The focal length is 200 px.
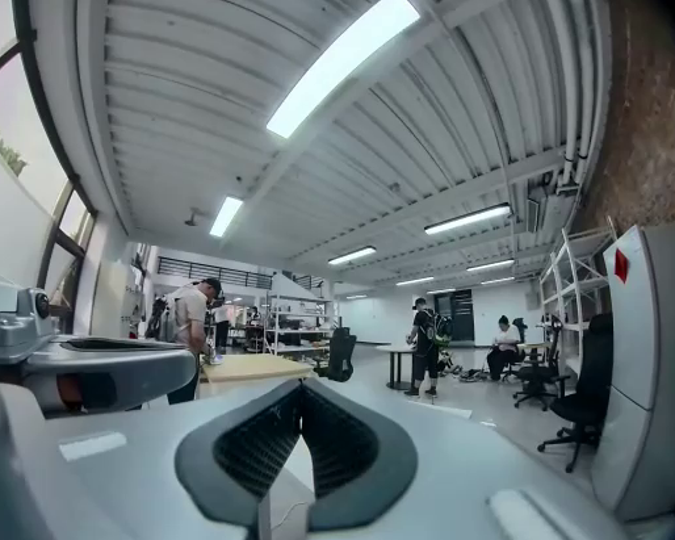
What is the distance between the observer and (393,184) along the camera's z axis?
2.316 m

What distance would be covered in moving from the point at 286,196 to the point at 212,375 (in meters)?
2.169

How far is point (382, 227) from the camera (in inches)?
117.94

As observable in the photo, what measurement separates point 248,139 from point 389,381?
3970mm

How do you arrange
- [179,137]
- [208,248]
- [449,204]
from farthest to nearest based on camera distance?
[208,248] > [449,204] > [179,137]

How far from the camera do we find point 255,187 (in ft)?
6.819

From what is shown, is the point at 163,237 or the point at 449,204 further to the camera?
the point at 163,237

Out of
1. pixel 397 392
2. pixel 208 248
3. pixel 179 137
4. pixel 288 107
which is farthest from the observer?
pixel 208 248

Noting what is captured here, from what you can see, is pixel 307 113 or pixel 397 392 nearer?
pixel 307 113

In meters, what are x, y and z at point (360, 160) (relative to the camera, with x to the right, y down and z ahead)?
(0.256, -1.122, 1.943)

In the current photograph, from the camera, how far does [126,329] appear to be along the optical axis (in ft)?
6.289

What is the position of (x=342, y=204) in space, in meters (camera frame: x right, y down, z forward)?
(0.074, -0.902, 2.691)

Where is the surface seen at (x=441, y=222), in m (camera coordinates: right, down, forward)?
(1.383, -0.628, 2.515)

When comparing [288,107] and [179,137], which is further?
[179,137]

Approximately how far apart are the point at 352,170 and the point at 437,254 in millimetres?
2790

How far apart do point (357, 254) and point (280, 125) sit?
8.587ft

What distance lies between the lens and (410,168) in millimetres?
2044

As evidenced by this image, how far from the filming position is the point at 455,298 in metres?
4.897

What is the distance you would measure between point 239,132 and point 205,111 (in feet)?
1.129

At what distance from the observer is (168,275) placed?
4120 mm

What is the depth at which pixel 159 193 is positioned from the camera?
1.919 meters

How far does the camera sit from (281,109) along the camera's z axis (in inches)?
39.86

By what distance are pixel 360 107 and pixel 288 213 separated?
71.19 inches
